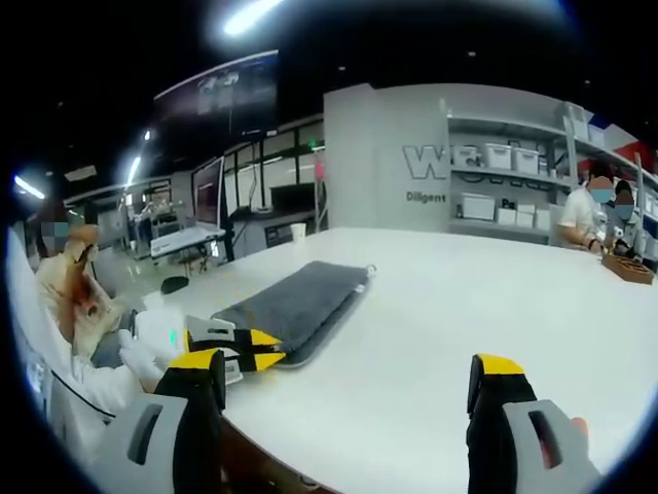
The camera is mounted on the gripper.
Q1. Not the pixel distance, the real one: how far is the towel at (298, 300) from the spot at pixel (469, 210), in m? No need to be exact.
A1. Roughly 2.32 m.

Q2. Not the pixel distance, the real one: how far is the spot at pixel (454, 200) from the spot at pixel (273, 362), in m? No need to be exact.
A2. Roughly 2.77 m.

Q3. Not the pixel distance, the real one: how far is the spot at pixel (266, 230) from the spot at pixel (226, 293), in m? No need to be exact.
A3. Roughly 1.92 m.

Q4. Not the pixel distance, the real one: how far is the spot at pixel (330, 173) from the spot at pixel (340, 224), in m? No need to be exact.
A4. Roughly 0.77 m.

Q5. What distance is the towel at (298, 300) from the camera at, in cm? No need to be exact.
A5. Roughly 40 cm.

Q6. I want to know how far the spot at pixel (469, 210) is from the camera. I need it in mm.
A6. Roughly 2068 mm.

